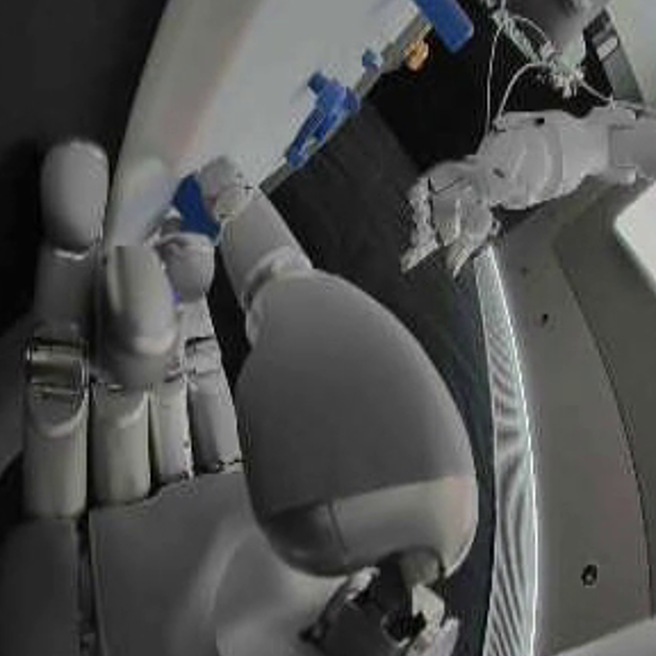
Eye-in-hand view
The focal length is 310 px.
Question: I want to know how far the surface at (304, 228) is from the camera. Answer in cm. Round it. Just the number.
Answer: 103

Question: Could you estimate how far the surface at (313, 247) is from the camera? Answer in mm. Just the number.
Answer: 1034

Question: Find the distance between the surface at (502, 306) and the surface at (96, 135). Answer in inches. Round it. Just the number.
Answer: 117

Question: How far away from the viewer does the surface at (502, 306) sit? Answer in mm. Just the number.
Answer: 2556

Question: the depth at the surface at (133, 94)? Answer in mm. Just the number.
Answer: 53

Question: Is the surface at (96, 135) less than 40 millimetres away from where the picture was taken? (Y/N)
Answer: N

